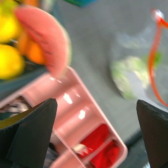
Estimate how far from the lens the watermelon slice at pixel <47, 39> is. Roughly 26.7 cm.
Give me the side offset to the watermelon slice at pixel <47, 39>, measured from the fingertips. 9.8 cm to the left.
